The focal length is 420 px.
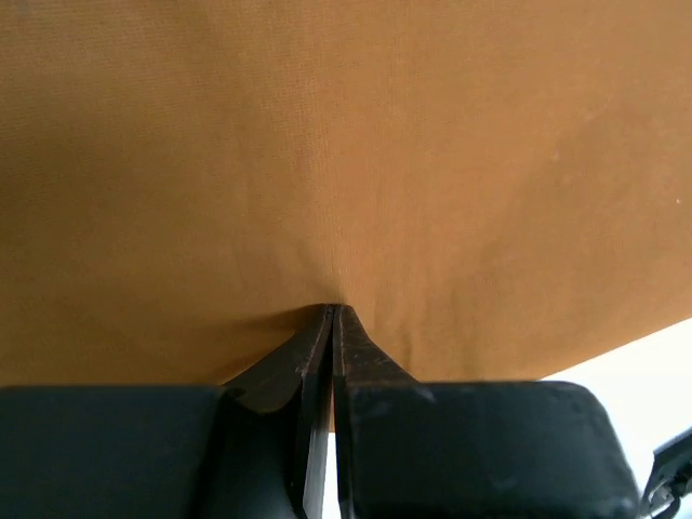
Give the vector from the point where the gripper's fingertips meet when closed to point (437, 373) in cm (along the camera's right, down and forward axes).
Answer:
(4.3, 2.9, 2.8)

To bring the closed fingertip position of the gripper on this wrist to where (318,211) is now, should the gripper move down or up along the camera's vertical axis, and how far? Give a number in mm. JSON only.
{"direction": "up", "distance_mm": 33}

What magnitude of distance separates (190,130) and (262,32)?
0.030m

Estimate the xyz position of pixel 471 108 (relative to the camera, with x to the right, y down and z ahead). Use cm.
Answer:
(3.9, -5.0, 13.3)

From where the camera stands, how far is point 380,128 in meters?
0.126

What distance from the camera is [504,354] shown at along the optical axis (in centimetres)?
18.7

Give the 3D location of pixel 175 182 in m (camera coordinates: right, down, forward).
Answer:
(-0.046, -0.022, 0.112)

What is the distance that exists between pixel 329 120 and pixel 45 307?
0.093 metres

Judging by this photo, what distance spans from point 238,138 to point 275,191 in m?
0.018

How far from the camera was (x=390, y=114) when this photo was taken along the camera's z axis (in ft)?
0.410

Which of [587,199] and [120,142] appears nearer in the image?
[120,142]

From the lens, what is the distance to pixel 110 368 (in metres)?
0.127

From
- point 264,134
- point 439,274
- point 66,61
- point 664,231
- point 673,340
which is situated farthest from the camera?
point 673,340

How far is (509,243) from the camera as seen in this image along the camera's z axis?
6.42 inches

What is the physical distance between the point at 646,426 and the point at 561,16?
0.316 m

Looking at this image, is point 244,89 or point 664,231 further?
point 664,231

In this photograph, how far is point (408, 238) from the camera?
14.5 cm

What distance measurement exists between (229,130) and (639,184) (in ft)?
0.539

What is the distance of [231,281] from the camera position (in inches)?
5.09

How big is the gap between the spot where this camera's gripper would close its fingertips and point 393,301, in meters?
0.023

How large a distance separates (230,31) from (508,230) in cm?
11.5

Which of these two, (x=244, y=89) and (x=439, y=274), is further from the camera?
(x=439, y=274)

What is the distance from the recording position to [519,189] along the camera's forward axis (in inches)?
6.06

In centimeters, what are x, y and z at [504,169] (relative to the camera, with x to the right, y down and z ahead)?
(5.4, -3.4, 14.8)

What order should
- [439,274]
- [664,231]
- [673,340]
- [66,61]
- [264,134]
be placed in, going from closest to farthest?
[66,61], [264,134], [439,274], [664,231], [673,340]

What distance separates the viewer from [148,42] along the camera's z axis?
0.097m

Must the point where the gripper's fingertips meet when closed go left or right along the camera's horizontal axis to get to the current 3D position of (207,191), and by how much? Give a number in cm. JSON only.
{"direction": "left", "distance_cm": 3.3}
